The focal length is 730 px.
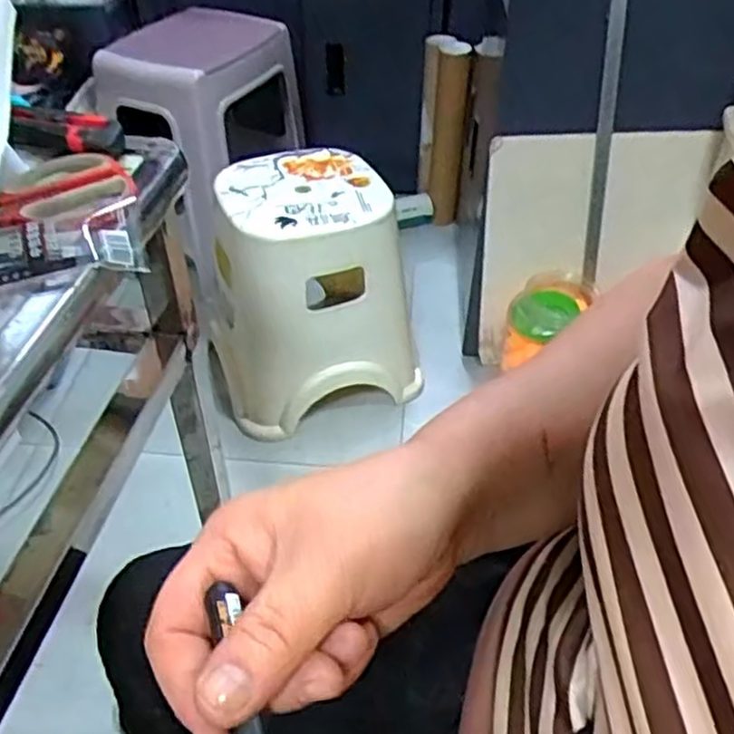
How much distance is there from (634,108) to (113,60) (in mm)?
890

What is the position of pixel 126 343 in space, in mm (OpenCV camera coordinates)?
(-216, -21, 652)

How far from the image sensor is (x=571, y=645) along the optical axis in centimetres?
26.9

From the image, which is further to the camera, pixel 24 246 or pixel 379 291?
pixel 379 291

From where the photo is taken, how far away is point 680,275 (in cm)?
21.1

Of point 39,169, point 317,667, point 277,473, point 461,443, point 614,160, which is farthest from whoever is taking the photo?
point 277,473

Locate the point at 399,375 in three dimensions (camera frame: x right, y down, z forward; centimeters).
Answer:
(5.6, 1.5, 126.7)

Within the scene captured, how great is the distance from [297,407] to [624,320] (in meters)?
0.92

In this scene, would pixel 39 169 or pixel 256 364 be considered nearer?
pixel 39 169

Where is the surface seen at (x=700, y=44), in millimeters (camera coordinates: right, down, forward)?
(443, -427, 963)

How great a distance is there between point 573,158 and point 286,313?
1.655 ft

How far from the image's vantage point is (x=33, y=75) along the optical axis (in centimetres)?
133.7

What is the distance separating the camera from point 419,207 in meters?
1.73

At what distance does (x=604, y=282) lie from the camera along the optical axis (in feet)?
3.97

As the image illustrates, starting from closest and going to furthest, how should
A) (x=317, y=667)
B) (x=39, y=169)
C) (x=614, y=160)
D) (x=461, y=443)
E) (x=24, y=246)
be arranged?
1. (x=317, y=667)
2. (x=461, y=443)
3. (x=24, y=246)
4. (x=39, y=169)
5. (x=614, y=160)

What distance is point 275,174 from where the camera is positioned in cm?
118.7

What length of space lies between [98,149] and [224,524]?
0.38 metres

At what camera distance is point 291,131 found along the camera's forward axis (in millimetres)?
1699

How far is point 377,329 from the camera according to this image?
1189 mm

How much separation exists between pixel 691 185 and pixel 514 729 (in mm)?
1038

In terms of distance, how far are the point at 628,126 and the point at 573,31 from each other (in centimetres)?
19.4

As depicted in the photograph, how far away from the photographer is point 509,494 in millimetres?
273

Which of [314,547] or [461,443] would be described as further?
[461,443]
